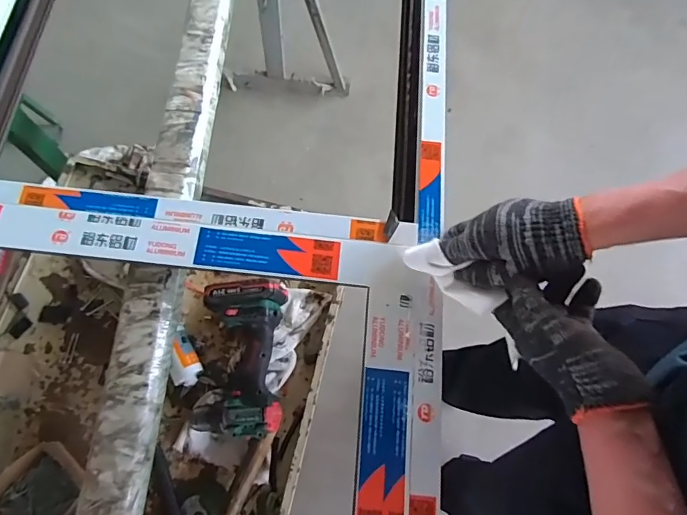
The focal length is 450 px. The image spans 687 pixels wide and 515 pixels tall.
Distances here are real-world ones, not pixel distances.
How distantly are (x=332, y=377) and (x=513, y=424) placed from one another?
47.5cm

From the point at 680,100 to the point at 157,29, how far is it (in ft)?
6.621

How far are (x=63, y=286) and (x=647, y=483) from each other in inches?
32.12

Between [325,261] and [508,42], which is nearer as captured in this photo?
[325,261]

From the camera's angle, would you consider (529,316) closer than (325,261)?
Yes

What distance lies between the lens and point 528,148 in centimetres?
162.6

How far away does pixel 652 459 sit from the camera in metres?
0.346

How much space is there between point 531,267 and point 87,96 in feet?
5.621

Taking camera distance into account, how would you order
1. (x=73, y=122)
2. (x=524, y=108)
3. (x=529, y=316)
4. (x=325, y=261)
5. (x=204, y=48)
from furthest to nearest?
(x=524, y=108) → (x=73, y=122) → (x=204, y=48) → (x=325, y=261) → (x=529, y=316)

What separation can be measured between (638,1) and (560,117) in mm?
699

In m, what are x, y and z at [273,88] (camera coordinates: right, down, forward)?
(-0.250, -0.601, 1.572)

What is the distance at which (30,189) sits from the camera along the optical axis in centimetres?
47.9

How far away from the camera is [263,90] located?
5.190 feet

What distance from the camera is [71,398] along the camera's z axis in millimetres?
689

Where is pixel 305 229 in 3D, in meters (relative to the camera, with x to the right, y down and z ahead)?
(-0.043, -0.031, 0.493)

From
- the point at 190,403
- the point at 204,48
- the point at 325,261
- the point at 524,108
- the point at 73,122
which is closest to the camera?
the point at 325,261

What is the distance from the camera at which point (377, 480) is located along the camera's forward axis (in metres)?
0.421

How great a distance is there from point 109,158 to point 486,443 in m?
1.397

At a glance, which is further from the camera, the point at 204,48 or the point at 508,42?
the point at 508,42

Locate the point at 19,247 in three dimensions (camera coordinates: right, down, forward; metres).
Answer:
(-0.351, -0.010, 0.462)

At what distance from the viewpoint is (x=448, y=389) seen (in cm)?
119.6

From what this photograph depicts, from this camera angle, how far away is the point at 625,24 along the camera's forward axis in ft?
6.133

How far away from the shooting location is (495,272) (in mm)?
430
